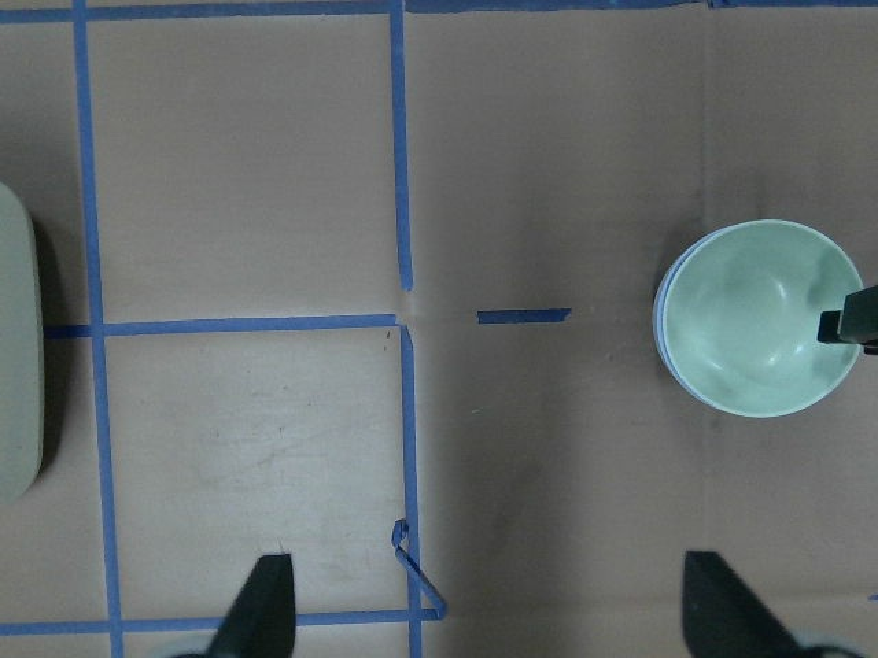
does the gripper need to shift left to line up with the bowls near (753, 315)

No

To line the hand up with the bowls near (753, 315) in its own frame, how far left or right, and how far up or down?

220 millimetres right, 33 millimetres up

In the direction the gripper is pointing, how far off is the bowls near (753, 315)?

328 millimetres

